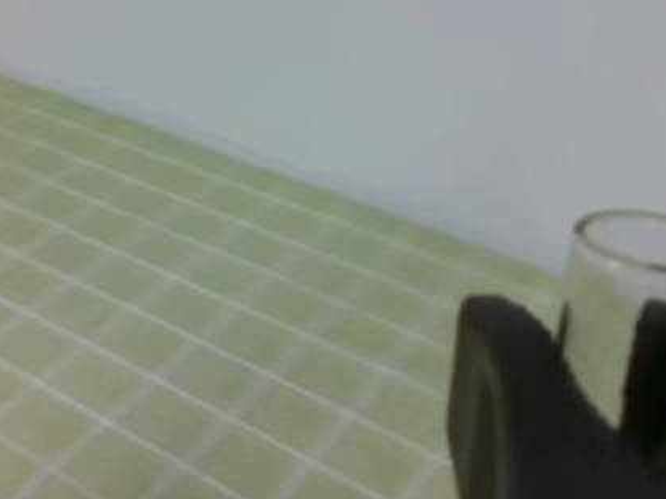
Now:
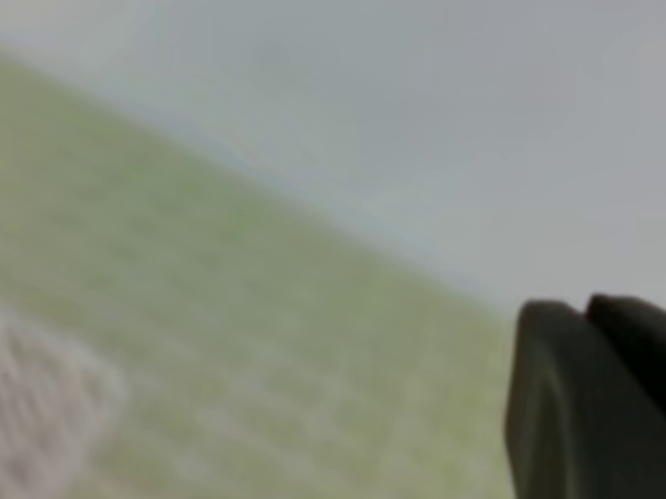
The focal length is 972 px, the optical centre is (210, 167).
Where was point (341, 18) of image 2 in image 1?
out of view
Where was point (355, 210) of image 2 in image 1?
out of view
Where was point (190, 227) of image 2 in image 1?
out of view
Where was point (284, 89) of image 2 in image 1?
out of view
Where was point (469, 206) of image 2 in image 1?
out of view
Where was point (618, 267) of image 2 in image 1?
out of view
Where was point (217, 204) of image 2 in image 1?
out of view
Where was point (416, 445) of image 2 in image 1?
out of view
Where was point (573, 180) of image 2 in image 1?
out of view
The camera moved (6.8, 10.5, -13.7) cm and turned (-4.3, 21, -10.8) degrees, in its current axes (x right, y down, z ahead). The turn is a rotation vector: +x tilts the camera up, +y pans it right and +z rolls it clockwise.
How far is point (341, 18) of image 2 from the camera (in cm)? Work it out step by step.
Same point in image 1: out of view, so can't triangulate
Depth ≈ 68.4 cm
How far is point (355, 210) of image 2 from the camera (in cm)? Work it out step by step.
Same point in image 1: out of view, so can't triangulate
Depth ≈ 73.5 cm
